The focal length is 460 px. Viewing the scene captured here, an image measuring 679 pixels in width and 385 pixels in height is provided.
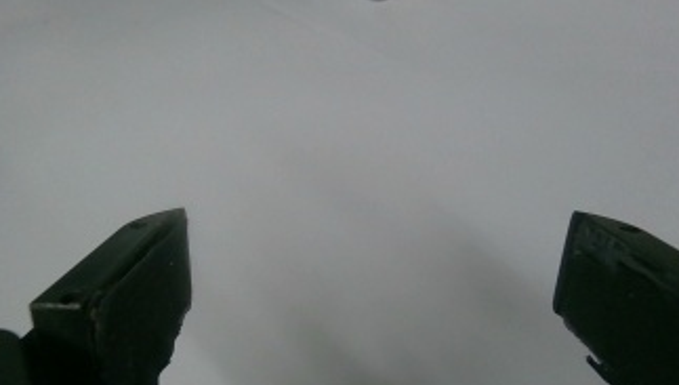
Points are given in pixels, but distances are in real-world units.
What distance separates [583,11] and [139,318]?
28.6cm

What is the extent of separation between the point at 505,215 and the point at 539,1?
15.2 cm

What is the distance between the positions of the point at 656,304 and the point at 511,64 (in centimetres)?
20.0

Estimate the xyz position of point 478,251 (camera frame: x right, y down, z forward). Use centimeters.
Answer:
(5.6, 2.4, 18.7)

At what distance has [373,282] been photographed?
7.15 inches

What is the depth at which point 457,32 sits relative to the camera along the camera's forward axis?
10.32 inches

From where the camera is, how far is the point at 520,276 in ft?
0.589

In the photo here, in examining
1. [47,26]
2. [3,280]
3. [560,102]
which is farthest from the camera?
[47,26]

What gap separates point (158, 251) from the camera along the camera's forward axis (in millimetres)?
77

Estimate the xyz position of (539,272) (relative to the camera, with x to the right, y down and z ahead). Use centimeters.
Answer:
(7.9, 3.2, 18.0)

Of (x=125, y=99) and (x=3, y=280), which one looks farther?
(x=125, y=99)

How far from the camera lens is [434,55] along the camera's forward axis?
253mm

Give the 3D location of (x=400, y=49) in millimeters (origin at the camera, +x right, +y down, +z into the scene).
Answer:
(34, -79, 258)

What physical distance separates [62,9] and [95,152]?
13.5 cm

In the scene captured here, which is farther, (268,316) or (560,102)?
(560,102)

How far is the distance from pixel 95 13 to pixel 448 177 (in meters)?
0.248

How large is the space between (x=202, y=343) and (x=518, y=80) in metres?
0.196

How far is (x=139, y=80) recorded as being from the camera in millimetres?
256

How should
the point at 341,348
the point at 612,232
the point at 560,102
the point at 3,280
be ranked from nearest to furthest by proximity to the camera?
the point at 612,232, the point at 341,348, the point at 3,280, the point at 560,102

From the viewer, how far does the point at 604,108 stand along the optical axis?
225mm

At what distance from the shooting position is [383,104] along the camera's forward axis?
0.771 ft

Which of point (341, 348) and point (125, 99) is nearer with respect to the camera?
point (341, 348)

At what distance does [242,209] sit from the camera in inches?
8.04
